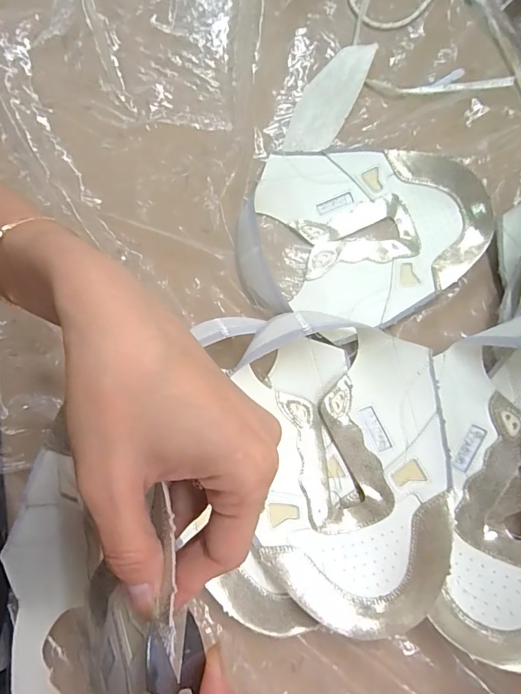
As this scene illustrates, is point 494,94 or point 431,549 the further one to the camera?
point 494,94

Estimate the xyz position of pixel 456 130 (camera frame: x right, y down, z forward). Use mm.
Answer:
(187, -207, 408)

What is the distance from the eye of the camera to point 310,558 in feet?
0.972

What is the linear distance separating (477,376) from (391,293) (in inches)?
3.78

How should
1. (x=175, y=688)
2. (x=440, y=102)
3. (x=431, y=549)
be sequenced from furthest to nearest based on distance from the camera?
(x=440, y=102) → (x=431, y=549) → (x=175, y=688)

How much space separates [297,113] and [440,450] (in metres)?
0.331

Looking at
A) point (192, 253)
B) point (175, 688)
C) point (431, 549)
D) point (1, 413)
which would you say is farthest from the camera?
point (192, 253)

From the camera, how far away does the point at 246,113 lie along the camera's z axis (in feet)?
1.337

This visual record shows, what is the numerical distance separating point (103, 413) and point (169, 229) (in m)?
0.271

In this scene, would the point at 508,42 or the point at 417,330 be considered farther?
the point at 508,42

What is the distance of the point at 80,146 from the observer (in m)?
0.406

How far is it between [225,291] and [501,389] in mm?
227

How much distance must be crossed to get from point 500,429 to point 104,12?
541 mm

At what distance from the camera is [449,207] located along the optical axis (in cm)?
38.5

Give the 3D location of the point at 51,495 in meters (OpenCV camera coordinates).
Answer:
(-0.128, 0.091, 0.262)

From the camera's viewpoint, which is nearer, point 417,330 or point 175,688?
point 175,688

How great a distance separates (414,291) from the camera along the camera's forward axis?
36.4cm

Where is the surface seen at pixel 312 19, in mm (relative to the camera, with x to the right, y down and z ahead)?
(54, -339, 442)

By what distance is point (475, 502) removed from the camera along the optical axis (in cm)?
30.6

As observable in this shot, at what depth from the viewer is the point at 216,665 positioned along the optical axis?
16.4 centimetres

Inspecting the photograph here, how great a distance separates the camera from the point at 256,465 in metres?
0.148

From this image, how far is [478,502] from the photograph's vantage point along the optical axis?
30.5 cm

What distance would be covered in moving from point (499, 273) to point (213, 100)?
312 millimetres
